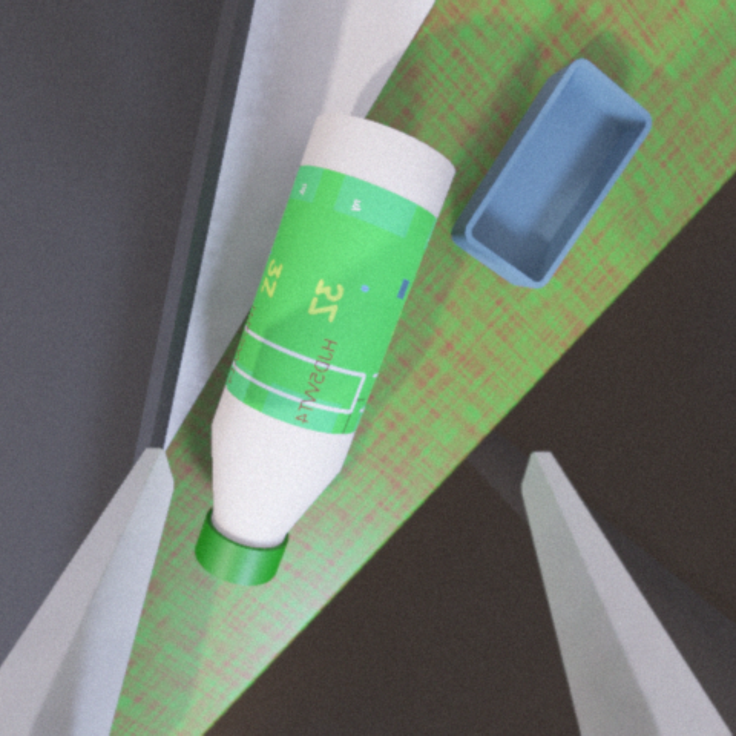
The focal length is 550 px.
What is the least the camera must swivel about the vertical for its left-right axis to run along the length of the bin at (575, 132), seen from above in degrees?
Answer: About 57°
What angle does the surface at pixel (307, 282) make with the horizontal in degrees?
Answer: About 28°
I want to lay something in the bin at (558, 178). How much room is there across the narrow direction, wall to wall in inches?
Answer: About 1.3 in
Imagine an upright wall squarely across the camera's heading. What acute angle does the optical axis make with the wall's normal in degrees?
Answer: About 74°
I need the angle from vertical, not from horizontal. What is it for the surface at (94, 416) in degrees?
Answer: About 90°
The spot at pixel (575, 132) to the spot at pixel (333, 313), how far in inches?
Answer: About 4.8 in
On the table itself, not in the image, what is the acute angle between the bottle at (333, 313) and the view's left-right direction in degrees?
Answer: About 69°
